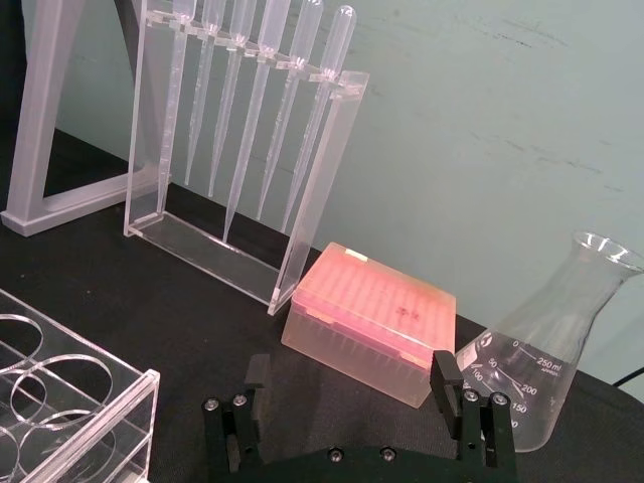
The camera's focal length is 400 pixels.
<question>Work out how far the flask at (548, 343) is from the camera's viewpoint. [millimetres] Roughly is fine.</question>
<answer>249 millimeters</answer>
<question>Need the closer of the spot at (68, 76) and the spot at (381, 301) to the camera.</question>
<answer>the spot at (381, 301)</answer>
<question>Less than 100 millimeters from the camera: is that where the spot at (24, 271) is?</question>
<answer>no</answer>
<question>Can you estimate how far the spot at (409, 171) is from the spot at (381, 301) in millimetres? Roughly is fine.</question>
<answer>421 millimeters</answer>
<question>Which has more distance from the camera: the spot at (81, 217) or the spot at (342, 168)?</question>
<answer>the spot at (342, 168)</answer>
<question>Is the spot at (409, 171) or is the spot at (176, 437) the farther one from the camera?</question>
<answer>the spot at (409, 171)</answer>
